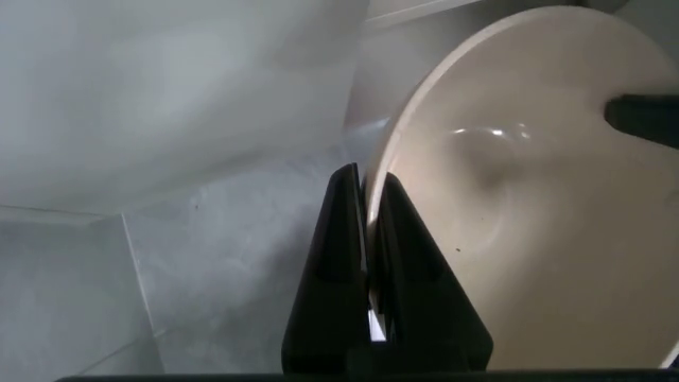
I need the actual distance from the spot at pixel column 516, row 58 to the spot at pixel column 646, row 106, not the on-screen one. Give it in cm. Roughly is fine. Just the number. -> 5
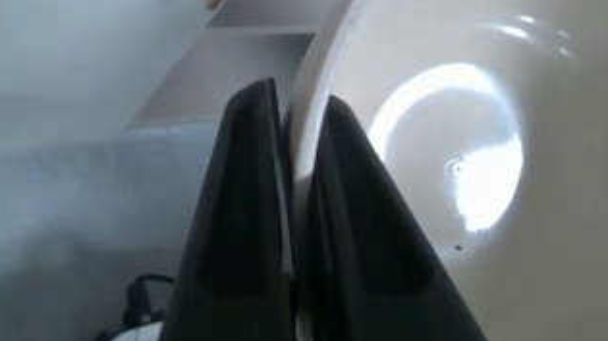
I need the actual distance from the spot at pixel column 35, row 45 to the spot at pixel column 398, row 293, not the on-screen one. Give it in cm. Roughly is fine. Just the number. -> 47
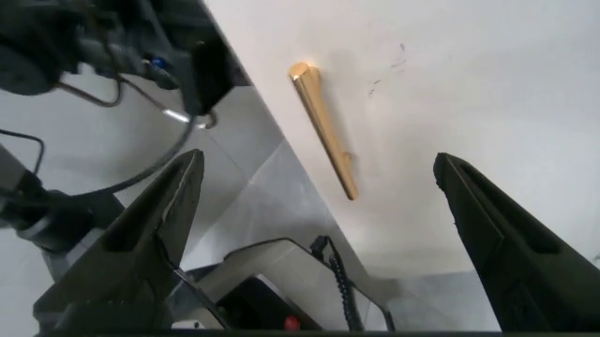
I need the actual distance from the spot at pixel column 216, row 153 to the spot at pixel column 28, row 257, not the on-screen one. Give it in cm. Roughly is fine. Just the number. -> 47
